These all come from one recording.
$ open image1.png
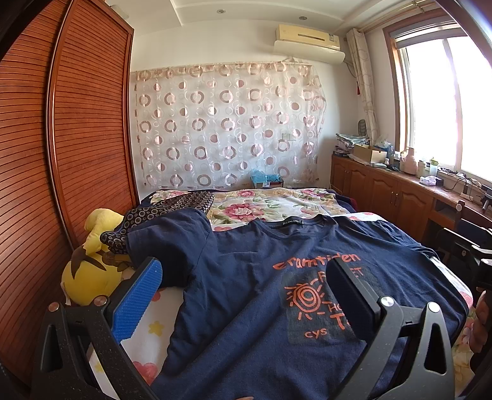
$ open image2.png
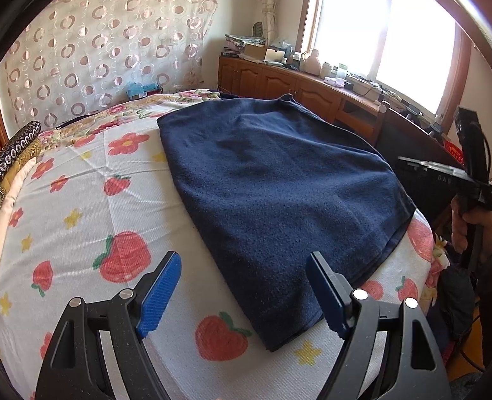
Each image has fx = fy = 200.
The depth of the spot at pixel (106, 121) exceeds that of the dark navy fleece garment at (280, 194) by 65.2cm.
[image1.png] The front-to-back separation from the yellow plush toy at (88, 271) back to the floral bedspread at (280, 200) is 96.0cm.
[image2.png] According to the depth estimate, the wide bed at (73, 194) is 15.8cm from the camera.
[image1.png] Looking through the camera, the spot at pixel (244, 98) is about 187.5cm away.
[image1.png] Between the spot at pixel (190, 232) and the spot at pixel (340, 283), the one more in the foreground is the spot at pixel (340, 283).
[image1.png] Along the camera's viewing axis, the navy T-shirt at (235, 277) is 30.4cm out.
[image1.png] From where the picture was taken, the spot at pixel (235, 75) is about 177.9cm away.
